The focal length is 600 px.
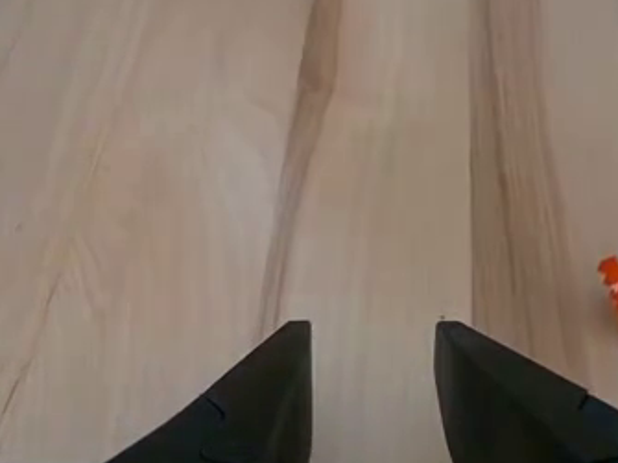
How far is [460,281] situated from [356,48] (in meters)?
0.08

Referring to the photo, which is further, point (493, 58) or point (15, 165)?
point (493, 58)

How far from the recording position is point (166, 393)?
0.407 ft

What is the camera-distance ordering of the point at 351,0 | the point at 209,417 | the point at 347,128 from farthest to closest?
the point at 351,0 > the point at 347,128 > the point at 209,417

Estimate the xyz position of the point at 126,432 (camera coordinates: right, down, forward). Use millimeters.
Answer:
(-37, 41, 120)

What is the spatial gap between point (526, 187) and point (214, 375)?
9.0 cm

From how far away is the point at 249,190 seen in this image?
0.491 ft

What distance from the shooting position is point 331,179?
15.2 cm

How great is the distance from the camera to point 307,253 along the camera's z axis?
14.1cm

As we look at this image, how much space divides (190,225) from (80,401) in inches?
1.82

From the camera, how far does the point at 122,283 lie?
13.7 centimetres

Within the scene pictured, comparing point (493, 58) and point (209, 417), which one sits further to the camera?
point (493, 58)

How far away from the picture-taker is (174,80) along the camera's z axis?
16.7cm

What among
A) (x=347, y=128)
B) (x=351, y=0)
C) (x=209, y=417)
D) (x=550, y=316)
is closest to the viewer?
(x=209, y=417)

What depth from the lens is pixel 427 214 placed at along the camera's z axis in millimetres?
147

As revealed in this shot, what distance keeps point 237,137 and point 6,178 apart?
58 millimetres

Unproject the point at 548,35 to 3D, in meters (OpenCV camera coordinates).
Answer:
(0.072, -0.059, 0.179)

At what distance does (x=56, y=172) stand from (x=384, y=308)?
0.09m

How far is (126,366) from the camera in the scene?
0.13m

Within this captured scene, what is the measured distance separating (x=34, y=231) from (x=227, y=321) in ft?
0.17

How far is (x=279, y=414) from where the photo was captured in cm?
7.4

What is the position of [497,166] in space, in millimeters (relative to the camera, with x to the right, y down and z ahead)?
(49, -17, 154)

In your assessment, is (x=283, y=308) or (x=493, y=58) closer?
(x=283, y=308)
